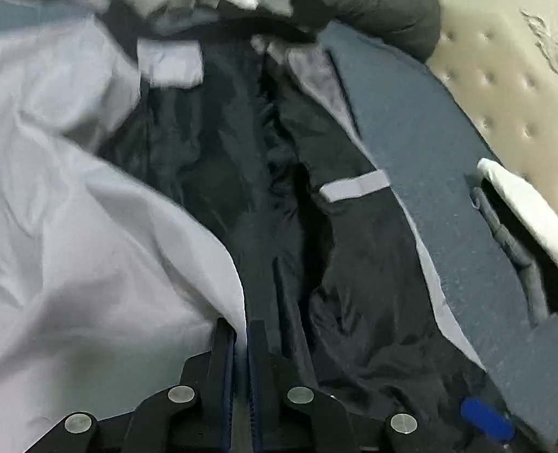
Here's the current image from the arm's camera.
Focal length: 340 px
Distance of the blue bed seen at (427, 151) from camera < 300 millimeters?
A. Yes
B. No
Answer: B. No
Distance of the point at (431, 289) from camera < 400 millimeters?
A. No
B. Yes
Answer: B. Yes
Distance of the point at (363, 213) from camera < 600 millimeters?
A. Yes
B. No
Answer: A. Yes
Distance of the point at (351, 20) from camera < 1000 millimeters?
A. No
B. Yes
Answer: B. Yes
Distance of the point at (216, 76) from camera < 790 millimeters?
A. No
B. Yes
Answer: B. Yes
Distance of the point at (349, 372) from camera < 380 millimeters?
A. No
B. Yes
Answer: B. Yes
